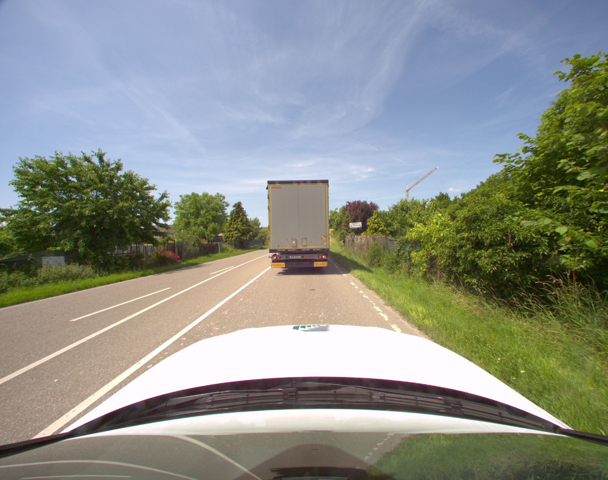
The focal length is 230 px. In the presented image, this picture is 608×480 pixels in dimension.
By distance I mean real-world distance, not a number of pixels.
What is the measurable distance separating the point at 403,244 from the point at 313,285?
4.26m

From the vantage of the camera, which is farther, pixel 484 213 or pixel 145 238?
pixel 145 238

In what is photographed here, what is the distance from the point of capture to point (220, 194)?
50.9m

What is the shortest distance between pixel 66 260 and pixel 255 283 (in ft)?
33.0

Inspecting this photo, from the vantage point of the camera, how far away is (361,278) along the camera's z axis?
7822mm

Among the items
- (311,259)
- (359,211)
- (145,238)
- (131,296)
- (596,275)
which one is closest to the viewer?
(596,275)

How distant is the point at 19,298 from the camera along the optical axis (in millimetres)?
6725

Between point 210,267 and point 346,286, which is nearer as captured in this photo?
point 346,286

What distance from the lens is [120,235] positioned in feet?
41.7

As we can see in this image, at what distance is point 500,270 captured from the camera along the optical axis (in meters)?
4.18

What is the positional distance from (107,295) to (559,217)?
10.9 meters

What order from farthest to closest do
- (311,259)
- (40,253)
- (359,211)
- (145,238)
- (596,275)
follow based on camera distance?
(359,211)
(145,238)
(40,253)
(311,259)
(596,275)

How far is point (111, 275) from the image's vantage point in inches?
424

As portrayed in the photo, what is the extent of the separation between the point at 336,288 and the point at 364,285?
0.93m

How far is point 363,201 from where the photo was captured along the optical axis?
121 feet

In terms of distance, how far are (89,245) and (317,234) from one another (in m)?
12.2

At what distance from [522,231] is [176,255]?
64.5ft

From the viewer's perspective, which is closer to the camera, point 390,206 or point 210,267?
point 210,267

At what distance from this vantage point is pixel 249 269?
11653 millimetres

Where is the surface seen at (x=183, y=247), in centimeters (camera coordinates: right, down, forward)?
(-1149, 81, 2089)

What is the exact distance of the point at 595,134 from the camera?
7.96 ft

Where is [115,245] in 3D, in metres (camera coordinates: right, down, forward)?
(-10.56, 0.38, 12.43)

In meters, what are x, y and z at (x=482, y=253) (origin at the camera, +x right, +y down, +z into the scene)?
(3.29, 0.27, 4.29)
